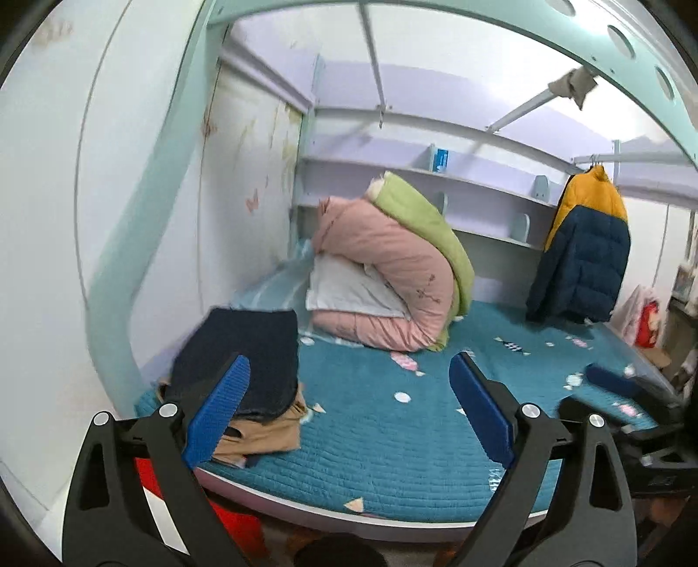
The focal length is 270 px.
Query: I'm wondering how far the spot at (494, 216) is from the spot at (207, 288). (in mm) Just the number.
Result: 1337
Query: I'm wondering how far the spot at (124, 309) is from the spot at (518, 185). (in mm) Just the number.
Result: 1668
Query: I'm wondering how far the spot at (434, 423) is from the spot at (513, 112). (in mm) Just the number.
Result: 1156
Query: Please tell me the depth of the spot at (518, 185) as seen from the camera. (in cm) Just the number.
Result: 115.6
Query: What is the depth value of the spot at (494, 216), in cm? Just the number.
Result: 121.8
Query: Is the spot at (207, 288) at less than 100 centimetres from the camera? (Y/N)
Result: Y
